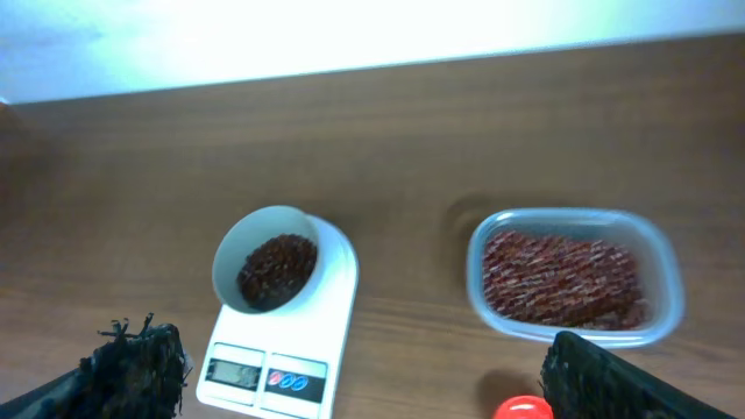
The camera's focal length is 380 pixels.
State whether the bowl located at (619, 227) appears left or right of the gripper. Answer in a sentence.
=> Compared with the jaws, the bowl located at (619, 227) is off to the right.
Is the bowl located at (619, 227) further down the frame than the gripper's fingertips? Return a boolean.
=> False.
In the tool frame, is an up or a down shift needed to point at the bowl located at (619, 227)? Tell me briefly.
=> Move the gripper down.
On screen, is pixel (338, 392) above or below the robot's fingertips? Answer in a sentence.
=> In the picture, pixel (338, 392) is below the robot's fingertips.
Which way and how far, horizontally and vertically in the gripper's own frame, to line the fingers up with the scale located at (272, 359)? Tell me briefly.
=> The gripper should go 10.4 centimeters left and 24.1 centimeters down.
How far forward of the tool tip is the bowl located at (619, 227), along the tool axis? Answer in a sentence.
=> The along-axis distance from the fingertips to the bowl located at (619, 227) works out to 23.0 centimeters.
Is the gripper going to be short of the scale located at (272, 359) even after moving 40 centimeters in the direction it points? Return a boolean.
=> False
